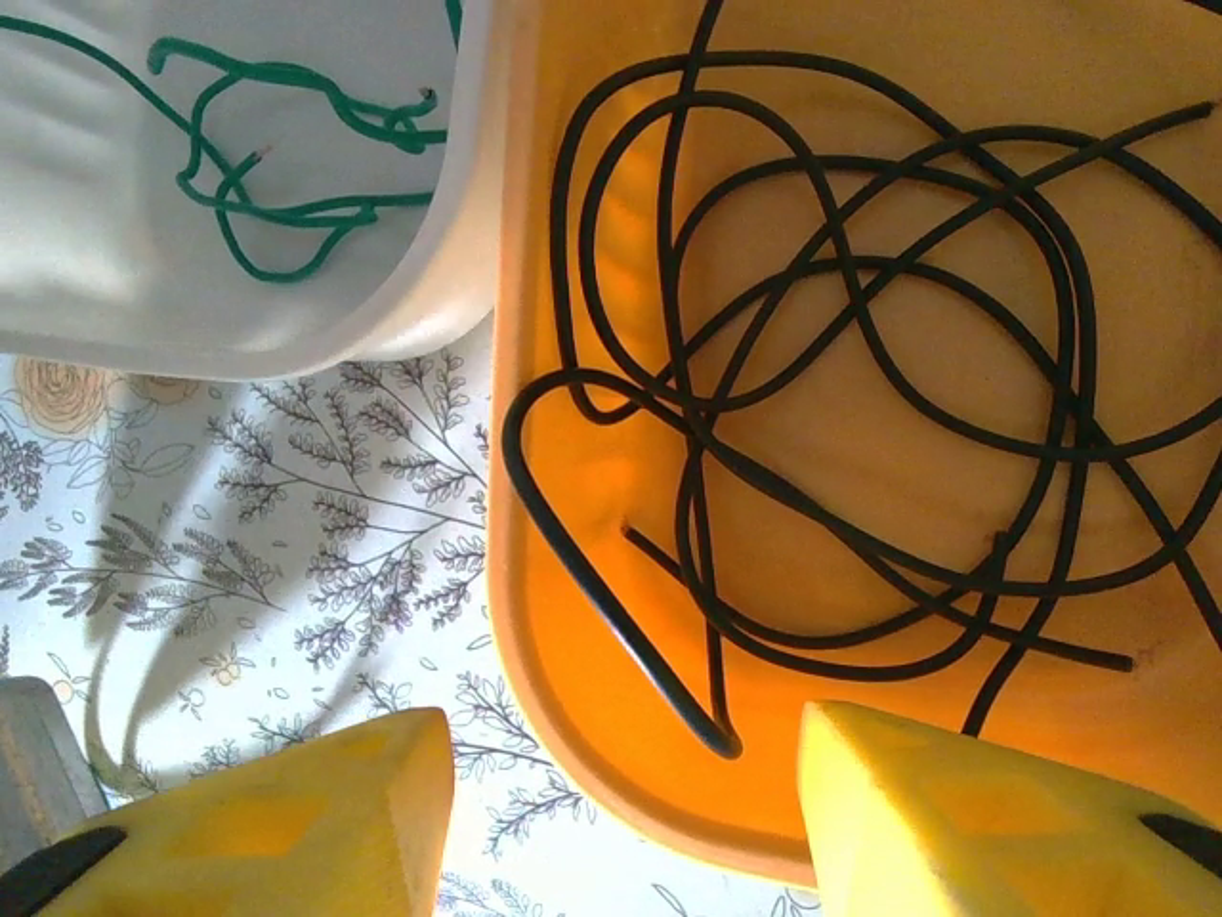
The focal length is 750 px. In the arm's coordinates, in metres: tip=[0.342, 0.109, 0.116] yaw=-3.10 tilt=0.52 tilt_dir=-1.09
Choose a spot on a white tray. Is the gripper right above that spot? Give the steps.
White tray: at (115, 251)
Spot straight below the gripper: (668, 676)
Gap right in the image ~ -0.179 m
Gap up in the image ~ 0.106 m
Image right, in the arm's axes = (cos(yaw), sin(yaw)) = (cos(-3.10), sin(-3.10)) = (-0.999, -0.042)
Image up, in the arm's axes = (-sin(yaw), cos(yaw)) = (0.042, -0.999)
Move = gap right * image right + gap up * image up = -0.179 * (-0.999, -0.042) + 0.106 * (0.042, -0.999) = (0.183, -0.098) m
Target = tip + move = (0.342, 0.109) + (0.183, -0.098) = (0.525, 0.011) m
Length of the move = sqrt(0.183**2 + (-0.098)**2) = 0.208 m
Lined up (within 0.02 m)? 0.208 >= 0.02, so no
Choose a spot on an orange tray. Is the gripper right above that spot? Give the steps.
Orange tray: at (594, 717)
Spot straight below the gripper: (668, 676)
Gap right in the image ~ -0.017 m
Gap up in the image ~ -0.012 m
Image right, in the arm's axes = (cos(yaw), sin(yaw)) = (cos(-3.10), sin(-3.10)) = (-0.999, -0.042)
Image up, in the arm's axes = (-sin(yaw), cos(yaw)) = (0.042, -0.999)
Move = gap right * image right + gap up * image up = -0.017 * (-0.999, -0.042) + (-0.012) * (0.042, -0.999) = (0.016, 0.013) m
Target = tip + move = (0.342, 0.109) + (0.016, 0.013) = (0.358, 0.122) m
Length of the move = sqrt(0.016**2 + 0.013**2) = 0.021 m
Lined up (within 0.02 m)? 0.021 >= 0.02, so no
